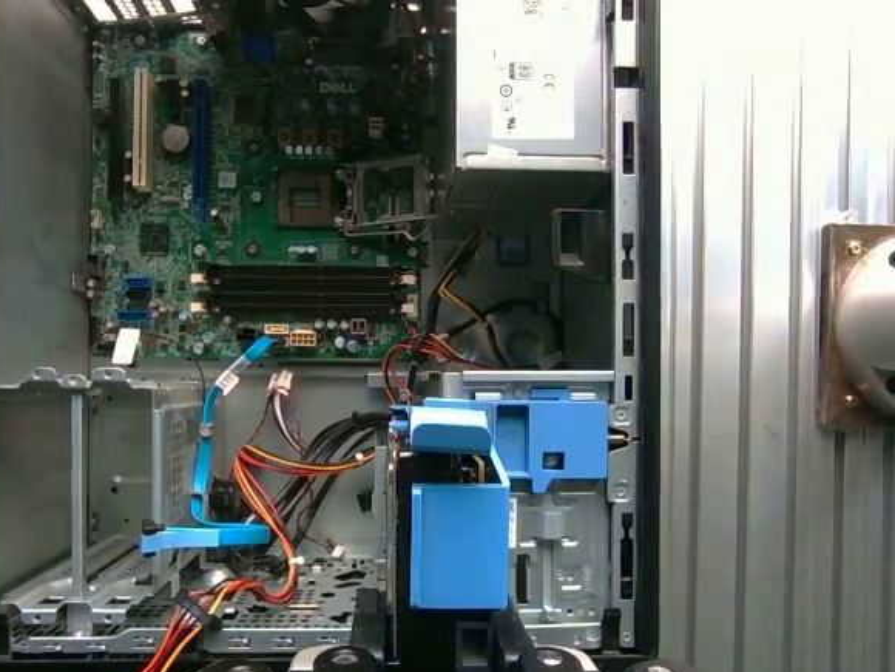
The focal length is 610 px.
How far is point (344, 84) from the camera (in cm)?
44.9
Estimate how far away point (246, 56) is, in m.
0.448
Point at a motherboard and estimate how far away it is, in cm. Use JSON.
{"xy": [263, 176], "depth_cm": 45.0}
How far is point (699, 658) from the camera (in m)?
0.481
